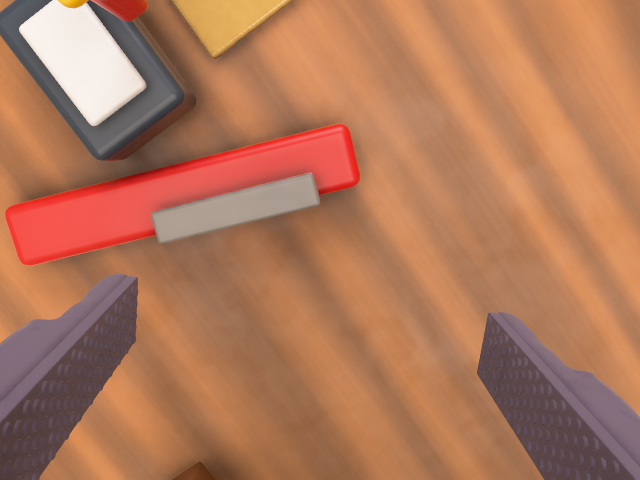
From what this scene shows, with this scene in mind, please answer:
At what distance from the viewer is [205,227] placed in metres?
0.32

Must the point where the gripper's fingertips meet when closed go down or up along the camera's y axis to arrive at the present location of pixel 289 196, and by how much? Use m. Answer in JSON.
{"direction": "up", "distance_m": 0.053}

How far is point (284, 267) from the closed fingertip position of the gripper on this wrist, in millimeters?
150

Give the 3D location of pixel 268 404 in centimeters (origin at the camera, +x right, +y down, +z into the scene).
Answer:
(-3.2, 10.3, 36.8)

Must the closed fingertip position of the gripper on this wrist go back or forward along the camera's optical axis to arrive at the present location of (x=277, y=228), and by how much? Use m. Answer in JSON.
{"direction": "forward", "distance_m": 0.145}

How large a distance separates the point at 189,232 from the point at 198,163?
3.9 cm

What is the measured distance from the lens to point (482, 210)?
13.71 inches

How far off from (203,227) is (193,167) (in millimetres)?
35

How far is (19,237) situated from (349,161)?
189 mm

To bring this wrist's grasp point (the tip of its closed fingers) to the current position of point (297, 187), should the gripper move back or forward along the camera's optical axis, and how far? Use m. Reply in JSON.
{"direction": "forward", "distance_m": 0.105}

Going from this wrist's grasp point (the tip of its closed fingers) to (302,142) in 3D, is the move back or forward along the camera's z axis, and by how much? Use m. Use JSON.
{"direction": "forward", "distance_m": 0.113}

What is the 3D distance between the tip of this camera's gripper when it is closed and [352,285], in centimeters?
15.2

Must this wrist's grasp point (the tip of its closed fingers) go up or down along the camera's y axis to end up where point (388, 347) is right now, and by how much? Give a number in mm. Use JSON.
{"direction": "down", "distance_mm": 36}

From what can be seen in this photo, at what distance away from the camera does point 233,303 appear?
0.36 meters

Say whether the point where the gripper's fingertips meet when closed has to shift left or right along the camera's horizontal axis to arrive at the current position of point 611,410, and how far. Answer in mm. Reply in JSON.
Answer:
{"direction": "right", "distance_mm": 72}

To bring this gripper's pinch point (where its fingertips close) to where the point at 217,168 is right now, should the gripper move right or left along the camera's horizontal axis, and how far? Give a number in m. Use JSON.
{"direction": "left", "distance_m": 0.053}

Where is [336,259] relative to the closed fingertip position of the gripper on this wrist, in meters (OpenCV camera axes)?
(0.013, -0.019, 0.148)

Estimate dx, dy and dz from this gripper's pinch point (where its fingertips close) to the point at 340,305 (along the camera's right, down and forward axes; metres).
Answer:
(0.015, 0.010, 0.152)

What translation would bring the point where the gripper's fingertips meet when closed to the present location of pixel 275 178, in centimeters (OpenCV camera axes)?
(-2.2, -6.4, 11.6)

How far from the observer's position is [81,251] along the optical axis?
0.33 metres
